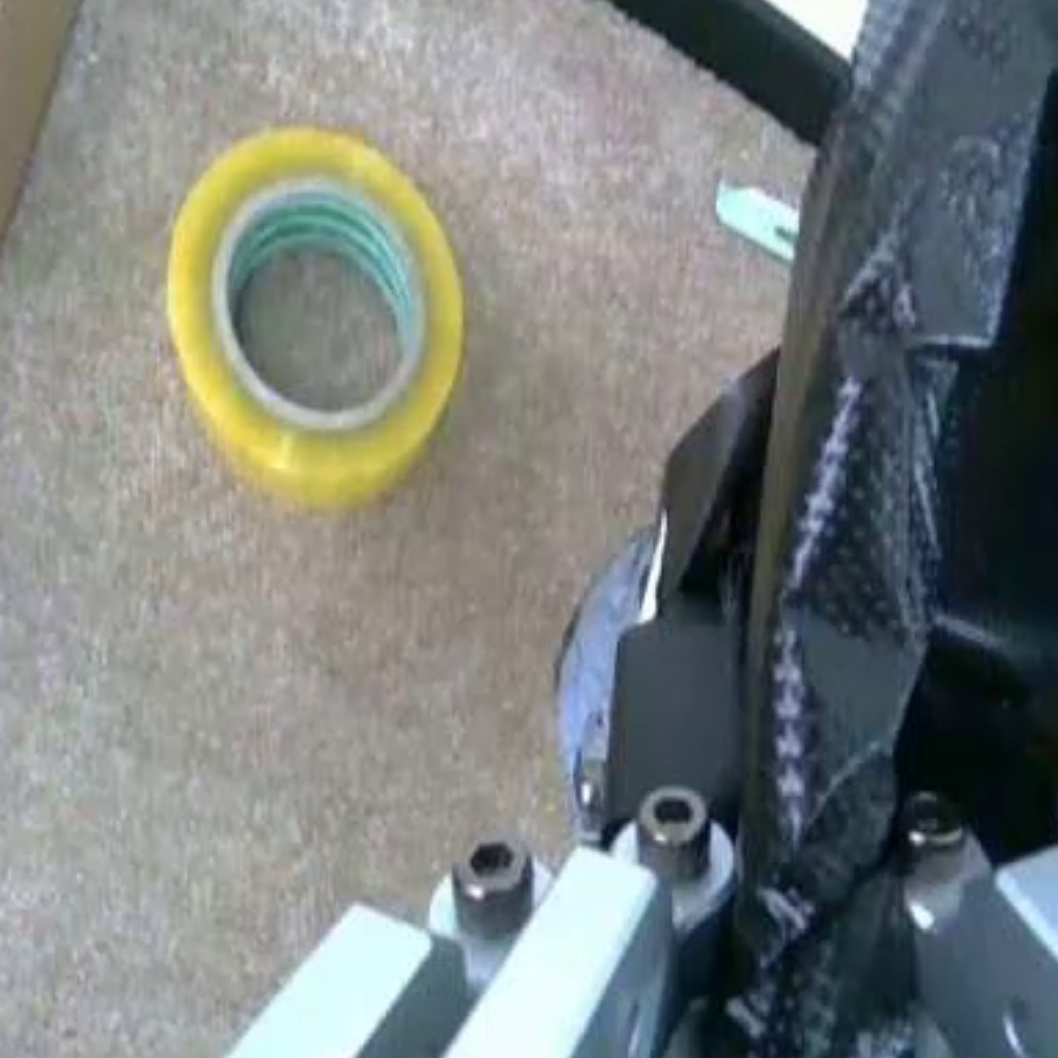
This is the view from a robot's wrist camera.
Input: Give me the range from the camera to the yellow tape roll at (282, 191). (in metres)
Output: Roughly 0.393 metres
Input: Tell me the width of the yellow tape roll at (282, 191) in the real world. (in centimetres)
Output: Roughly 12.1 centimetres
